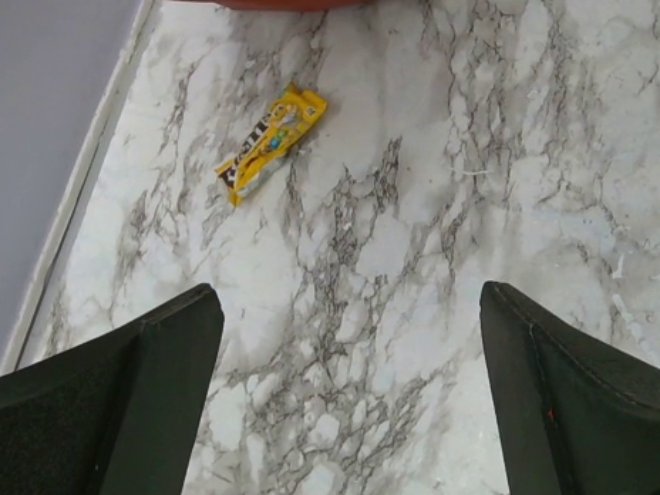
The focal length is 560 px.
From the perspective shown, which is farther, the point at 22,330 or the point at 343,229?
the point at 22,330

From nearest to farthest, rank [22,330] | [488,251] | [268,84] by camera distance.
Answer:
1. [488,251]
2. [268,84]
3. [22,330]

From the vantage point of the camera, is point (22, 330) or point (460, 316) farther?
point (22, 330)

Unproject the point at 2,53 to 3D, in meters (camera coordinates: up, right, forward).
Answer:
(0.186, -0.313, 0.550)

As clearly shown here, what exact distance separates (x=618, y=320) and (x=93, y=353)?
389 mm

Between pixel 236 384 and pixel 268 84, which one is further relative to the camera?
pixel 268 84

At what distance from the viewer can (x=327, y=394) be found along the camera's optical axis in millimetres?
479

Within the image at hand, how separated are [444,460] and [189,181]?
356 mm

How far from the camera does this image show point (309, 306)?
1.635 feet

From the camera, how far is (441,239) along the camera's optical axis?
0.46 meters

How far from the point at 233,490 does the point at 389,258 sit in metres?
0.24

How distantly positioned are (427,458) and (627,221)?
0.24 m

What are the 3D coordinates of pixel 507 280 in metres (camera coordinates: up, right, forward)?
(-0.026, 0.140, 0.431)

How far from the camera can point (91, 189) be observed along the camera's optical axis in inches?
24.82

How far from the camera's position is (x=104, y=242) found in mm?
608

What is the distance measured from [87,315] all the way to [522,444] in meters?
0.57

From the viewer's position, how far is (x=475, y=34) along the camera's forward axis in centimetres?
47.1

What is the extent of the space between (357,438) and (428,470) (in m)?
0.06

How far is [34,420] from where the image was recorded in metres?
0.07

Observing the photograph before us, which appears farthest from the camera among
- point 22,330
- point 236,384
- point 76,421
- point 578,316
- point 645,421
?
point 22,330

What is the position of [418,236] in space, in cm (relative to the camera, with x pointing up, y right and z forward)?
(0.9, 7.5, 46.6)

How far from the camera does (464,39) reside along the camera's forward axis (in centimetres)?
47.5

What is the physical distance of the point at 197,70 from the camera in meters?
0.59
